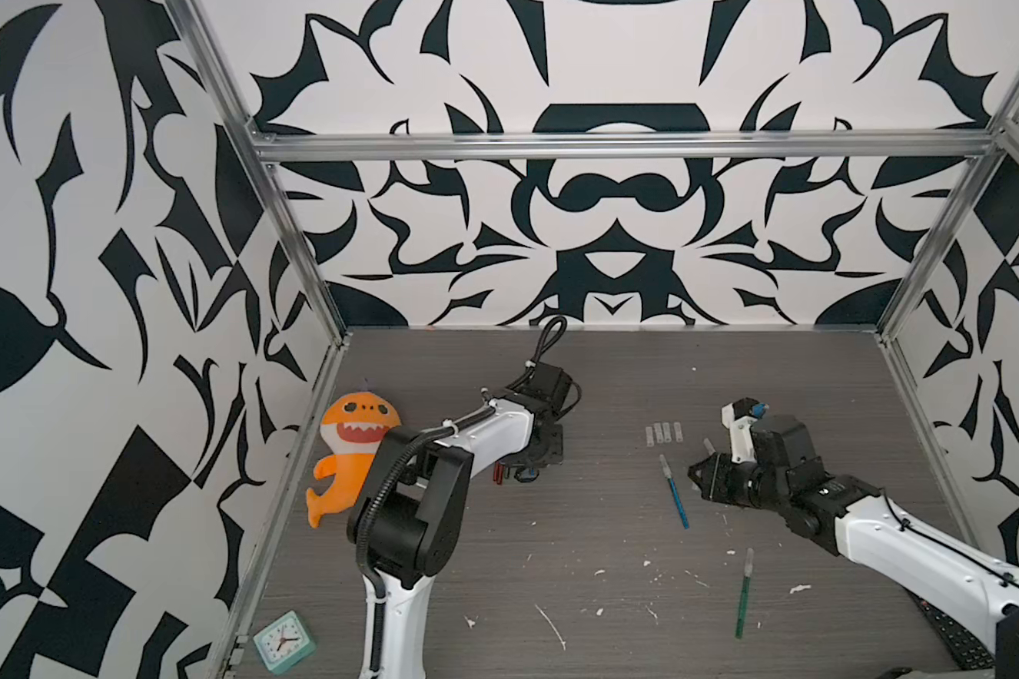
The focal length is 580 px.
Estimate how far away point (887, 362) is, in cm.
122.3
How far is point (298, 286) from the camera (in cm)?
114.7
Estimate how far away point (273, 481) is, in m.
1.043
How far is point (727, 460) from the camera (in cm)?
77.4
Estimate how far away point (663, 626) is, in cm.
85.7
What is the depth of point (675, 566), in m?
0.910
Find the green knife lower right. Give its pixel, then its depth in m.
(748, 568), 0.897 m
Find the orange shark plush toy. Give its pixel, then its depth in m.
(353, 428), 0.959 m
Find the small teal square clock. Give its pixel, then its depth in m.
(285, 644), 0.814 m
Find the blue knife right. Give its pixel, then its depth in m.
(678, 504), 0.976 m
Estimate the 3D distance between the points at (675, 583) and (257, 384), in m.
0.770
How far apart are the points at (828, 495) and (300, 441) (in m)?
0.941
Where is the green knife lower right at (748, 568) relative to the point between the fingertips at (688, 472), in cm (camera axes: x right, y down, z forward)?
9.7, 15.0, 2.6
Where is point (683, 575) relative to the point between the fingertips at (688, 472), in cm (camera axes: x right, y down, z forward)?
-0.2, 16.5, 3.6
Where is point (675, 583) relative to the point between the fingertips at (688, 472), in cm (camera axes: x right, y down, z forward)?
-1.6, 17.3, 2.4
